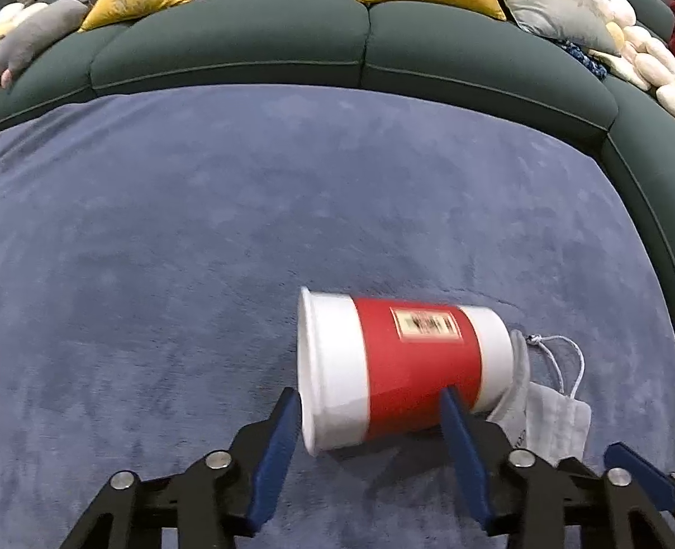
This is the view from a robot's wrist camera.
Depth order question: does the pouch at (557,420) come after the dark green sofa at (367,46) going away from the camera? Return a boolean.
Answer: false
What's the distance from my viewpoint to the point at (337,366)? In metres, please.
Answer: 0.109
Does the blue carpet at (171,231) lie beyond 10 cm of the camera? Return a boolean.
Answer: true
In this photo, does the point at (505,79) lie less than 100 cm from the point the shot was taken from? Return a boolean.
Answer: true
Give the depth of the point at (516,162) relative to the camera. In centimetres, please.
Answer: 28.3
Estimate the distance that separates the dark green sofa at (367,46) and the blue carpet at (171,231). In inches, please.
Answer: 25.6
